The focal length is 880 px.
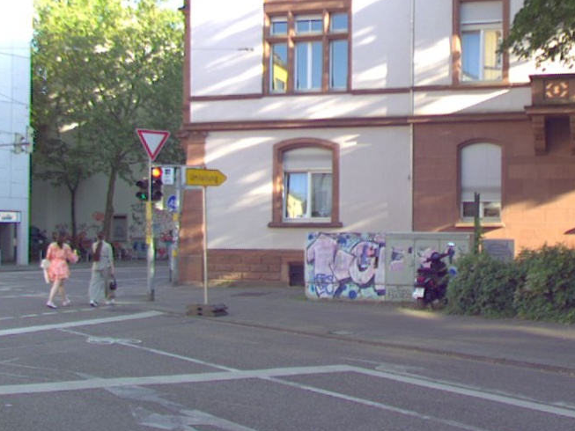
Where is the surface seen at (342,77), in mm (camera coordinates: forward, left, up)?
(31341, -2020, 4770)

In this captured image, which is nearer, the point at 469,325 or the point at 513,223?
the point at 469,325

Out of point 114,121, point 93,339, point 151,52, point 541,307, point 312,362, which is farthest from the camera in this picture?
point 114,121

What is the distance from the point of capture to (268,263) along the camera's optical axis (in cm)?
2618

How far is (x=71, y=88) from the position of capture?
68.3m

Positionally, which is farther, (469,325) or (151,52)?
(151,52)

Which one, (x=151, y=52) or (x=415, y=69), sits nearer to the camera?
(x=415, y=69)

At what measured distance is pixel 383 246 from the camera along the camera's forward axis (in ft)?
67.3

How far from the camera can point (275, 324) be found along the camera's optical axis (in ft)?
55.3

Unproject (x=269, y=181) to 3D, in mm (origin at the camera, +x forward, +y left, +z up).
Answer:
(26419, 505, 970)

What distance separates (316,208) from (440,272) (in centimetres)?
939

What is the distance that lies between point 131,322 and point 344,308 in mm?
4866

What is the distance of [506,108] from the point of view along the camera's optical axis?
23.9m

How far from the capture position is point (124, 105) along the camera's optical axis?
69.1 metres

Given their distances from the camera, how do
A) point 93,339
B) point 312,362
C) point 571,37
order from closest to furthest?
point 312,362, point 93,339, point 571,37

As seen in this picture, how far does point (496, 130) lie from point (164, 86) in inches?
1856

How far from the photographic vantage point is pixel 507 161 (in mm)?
23771

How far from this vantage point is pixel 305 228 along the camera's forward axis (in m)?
25.8

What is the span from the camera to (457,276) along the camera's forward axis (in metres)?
19.7

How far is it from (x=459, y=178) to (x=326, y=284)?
18.7 ft

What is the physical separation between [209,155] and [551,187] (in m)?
10.3

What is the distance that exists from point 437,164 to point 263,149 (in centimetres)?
533

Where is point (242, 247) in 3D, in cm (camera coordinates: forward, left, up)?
(2659, 130, -93)
